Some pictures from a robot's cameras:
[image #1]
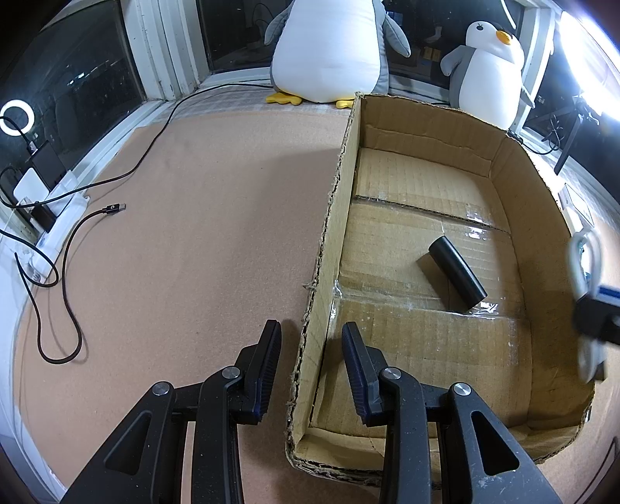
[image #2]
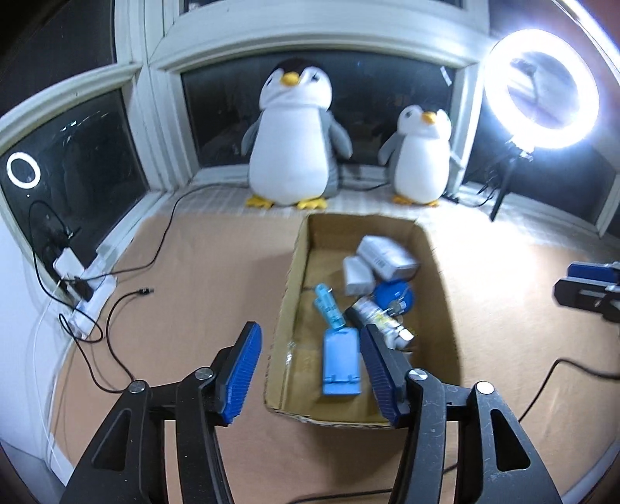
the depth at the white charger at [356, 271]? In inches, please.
11.6 in
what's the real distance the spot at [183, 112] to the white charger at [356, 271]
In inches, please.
22.0 in
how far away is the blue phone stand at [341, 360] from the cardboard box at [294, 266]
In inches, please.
4.6 in
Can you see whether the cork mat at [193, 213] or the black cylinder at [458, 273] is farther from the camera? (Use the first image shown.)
The cork mat
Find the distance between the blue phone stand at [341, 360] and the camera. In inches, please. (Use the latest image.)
9.2 in
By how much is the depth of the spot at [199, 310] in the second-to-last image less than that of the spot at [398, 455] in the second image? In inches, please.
0.9 in
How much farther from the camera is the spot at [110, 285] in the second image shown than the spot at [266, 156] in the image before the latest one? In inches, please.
3.5 in
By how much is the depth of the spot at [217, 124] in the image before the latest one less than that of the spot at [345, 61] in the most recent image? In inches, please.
3.4 in
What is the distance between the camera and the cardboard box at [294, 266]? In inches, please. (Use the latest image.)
10.7 in
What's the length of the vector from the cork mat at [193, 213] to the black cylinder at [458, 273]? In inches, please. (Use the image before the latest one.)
8.3 in
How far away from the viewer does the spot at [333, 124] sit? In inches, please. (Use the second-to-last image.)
9.9 in
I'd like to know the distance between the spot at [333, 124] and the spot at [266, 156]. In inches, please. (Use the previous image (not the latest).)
3.9 in
